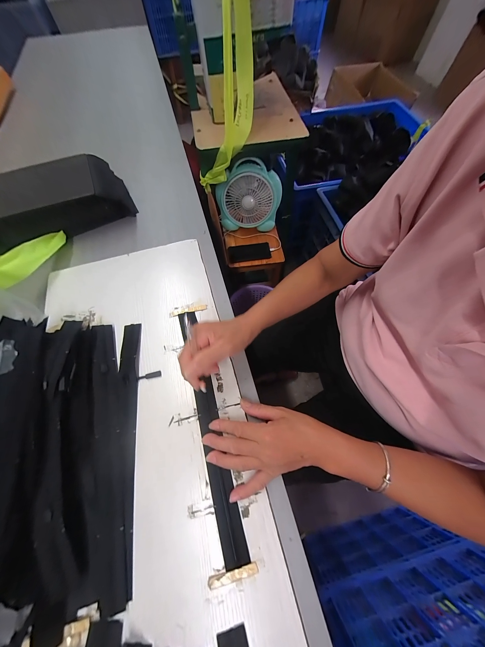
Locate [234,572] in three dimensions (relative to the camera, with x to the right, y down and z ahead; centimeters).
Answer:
(-1.0, 29.5, 25.4)

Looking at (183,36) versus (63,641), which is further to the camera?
(183,36)

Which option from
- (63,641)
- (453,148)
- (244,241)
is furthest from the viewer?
(244,241)

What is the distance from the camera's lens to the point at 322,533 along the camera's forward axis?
77.2 centimetres

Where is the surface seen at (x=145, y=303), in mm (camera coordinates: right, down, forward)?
(-188, -38, 414)

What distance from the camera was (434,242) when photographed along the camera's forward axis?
0.21 meters

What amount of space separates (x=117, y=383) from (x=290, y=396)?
86.3cm

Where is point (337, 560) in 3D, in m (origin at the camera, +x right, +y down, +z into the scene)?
(0.292, 0.728, 0.655)

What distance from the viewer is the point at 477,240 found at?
0.604ft

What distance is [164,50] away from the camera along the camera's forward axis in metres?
1.53

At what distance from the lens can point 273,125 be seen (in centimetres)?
64.6

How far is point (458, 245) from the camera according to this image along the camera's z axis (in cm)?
19.5

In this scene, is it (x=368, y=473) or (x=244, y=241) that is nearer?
(x=368, y=473)

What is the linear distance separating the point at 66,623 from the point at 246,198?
980mm

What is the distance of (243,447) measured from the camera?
0.28 meters

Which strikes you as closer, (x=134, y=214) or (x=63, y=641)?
(x=63, y=641)

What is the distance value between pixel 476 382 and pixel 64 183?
761 millimetres

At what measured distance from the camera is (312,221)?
3.295 ft

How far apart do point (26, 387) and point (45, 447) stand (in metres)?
0.09

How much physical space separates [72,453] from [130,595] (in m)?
0.18

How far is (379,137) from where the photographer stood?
44.40 inches

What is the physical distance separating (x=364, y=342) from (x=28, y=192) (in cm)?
73.5

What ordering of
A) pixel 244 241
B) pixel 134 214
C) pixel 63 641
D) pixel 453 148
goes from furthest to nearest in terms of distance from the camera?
pixel 244 241
pixel 134 214
pixel 63 641
pixel 453 148
